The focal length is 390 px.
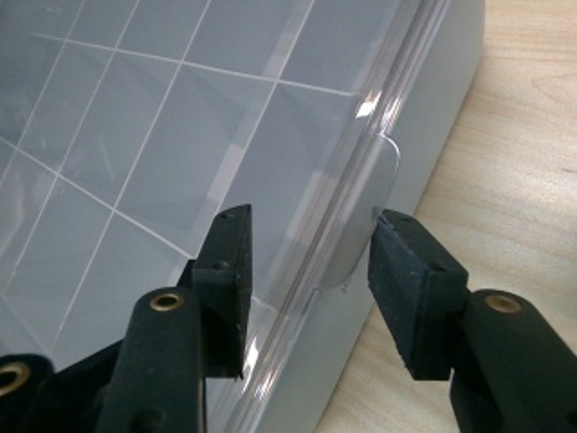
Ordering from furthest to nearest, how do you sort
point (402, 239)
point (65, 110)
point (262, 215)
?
point (65, 110) → point (262, 215) → point (402, 239)

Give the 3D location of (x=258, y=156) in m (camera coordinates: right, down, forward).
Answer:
(-0.011, -0.022, 0.143)

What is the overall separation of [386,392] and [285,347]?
0.087 m

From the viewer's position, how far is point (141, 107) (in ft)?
0.635

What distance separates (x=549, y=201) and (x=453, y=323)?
111 mm

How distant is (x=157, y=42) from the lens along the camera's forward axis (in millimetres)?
198

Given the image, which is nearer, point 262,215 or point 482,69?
point 262,215

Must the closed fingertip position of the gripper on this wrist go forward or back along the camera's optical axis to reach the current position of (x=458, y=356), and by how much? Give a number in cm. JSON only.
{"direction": "back", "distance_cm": 4.3}

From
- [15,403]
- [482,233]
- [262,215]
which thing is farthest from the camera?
[482,233]

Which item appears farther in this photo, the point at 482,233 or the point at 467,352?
the point at 482,233

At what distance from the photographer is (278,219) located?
127 millimetres

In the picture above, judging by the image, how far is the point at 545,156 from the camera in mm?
159

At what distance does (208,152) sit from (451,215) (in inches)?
4.22

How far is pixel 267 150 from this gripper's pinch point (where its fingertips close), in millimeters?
43

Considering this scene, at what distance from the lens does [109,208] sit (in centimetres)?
18.7

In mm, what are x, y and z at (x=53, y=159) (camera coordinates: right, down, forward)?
(-137, -33, 223)

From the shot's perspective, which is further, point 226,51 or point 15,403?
point 226,51

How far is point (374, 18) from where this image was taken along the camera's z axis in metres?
0.117

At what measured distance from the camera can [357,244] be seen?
104 mm

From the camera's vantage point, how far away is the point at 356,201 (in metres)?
0.099

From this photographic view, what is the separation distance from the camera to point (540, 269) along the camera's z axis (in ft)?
0.490

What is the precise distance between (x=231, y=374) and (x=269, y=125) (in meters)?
0.092

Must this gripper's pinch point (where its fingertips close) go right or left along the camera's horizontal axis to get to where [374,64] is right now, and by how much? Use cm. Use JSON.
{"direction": "right", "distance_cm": 1.8}

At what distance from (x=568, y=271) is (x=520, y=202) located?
0.031 metres

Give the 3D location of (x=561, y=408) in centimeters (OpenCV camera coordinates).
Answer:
(3.4, 2.4, 5.0)

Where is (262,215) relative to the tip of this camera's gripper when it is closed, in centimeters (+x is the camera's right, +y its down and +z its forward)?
(-1.5, -0.7, 2.0)
